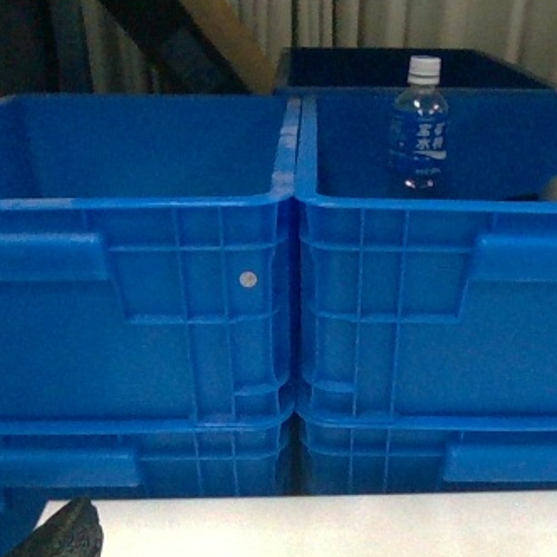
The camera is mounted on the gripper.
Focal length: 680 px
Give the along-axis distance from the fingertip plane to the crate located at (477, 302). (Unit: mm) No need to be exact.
approx. 316 millimeters
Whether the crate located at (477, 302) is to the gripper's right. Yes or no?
yes
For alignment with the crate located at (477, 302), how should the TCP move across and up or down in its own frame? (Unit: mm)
right 88 millimeters / down 112 millimeters
